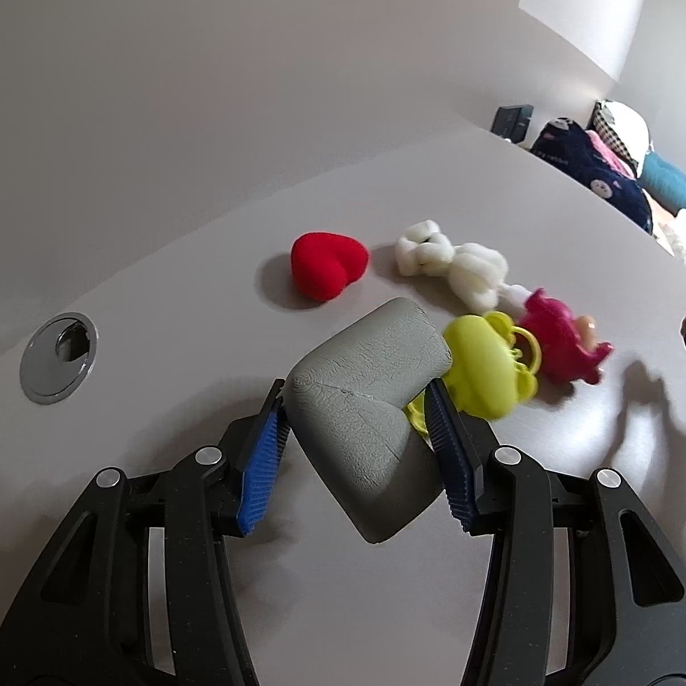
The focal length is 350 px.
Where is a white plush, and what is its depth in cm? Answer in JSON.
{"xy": [452, 265], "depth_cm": 21.7}
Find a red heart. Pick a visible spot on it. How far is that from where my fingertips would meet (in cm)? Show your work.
Where the fingertips would meet: at (359, 402), depth: about 13.1 cm
Red heart: at (327, 265), depth: about 19.8 cm
Ahead = object depth - fingertip depth = 19.8 - 13.1 = 6.7 cm
Right of the fingertips: about -1.8 cm
Down from the fingertips: about -6.1 cm
Distance = sqrt(ahead^2 + right^2 + down^2) = sqrt(6.7^2 + (-1.8)^2 + (-6.1)^2) = 9.2 cm
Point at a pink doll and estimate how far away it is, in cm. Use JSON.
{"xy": [562, 340], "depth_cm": 17.7}
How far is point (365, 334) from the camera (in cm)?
11.3
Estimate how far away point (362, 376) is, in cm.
10.4
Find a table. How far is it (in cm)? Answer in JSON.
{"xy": [132, 289], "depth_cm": 19.5}
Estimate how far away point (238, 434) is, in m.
0.087
